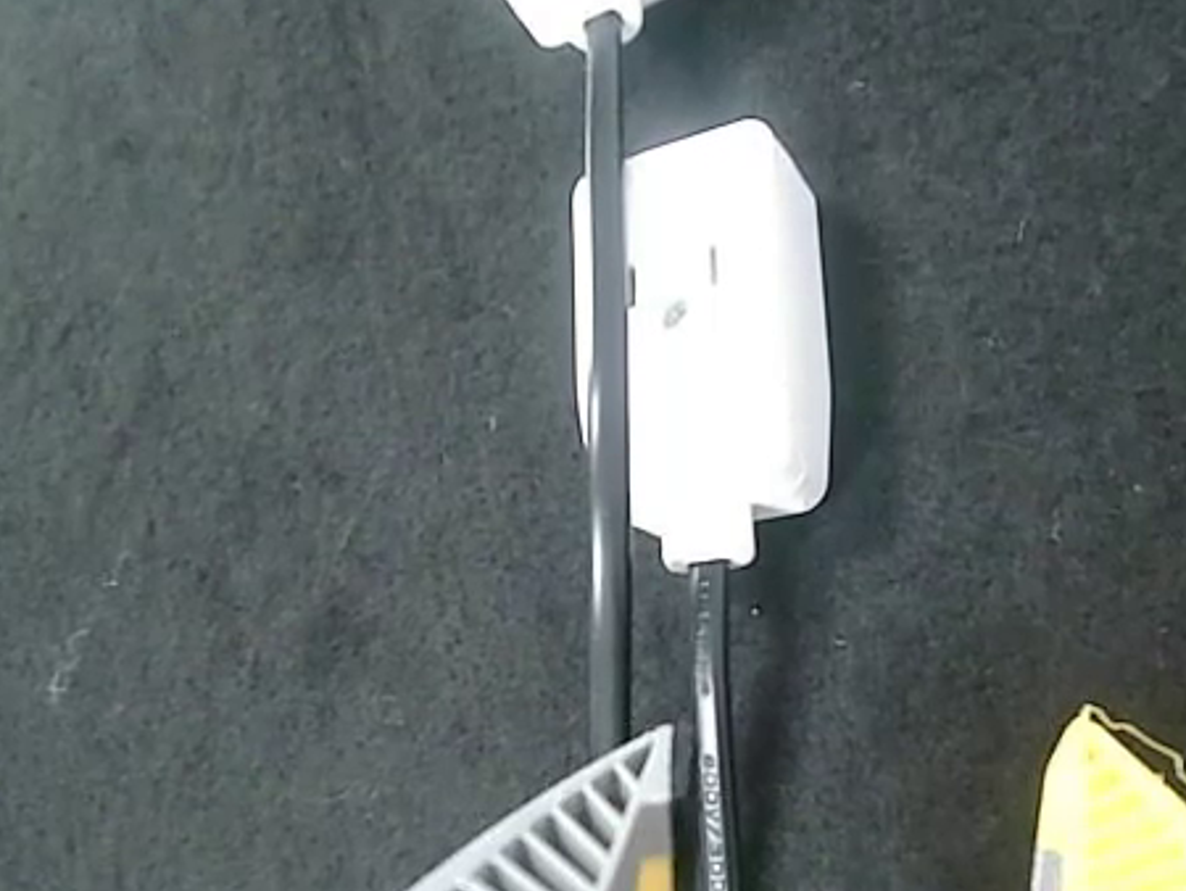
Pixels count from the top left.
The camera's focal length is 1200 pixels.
### Please tell me how long the smooth white rectangular outlet socket at 728,351 is. Use a full sentence.
Physically, the smooth white rectangular outlet socket at 728,351 is about 0.056 m in length.

### What width must the gripper clear to close on the smooth white rectangular outlet socket at 728,351? Use a full sentence.
The breadth of the smooth white rectangular outlet socket at 728,351 is about 0.026 m.

### What's the camera's distance to the smooth white rectangular outlet socket at 728,351? Use a full sentence.
Along the camera's viewing axis, the smooth white rectangular outlet socket at 728,351 is 0.150 m out.

